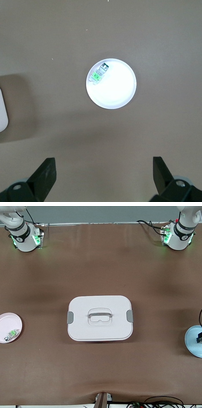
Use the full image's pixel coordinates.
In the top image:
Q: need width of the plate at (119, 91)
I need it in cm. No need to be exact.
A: 19 centimetres
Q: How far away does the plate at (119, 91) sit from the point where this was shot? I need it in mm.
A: 621 millimetres
